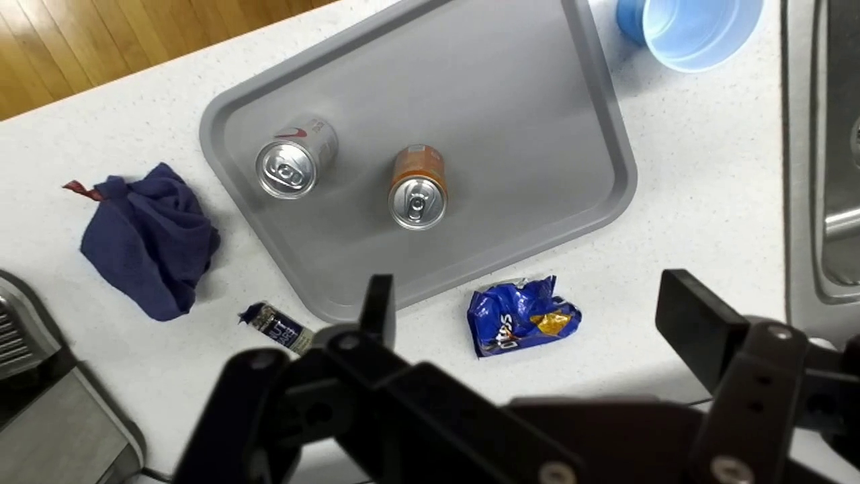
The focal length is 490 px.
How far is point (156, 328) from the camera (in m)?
0.628
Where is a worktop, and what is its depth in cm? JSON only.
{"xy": [699, 222], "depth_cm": 57.9}
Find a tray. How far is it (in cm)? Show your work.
Pixel: (523, 101)
Opposite edges: (244, 218), (607, 71)
Apparent size = √((607 - 244)² + (218 - 71)²) = 392 px
Real size ≈ 41.7 cm
Distance = focal length × real size / apparent size = 490 × 41.7 / 392 = 52.1 cm
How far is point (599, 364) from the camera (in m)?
0.665
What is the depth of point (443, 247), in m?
0.584
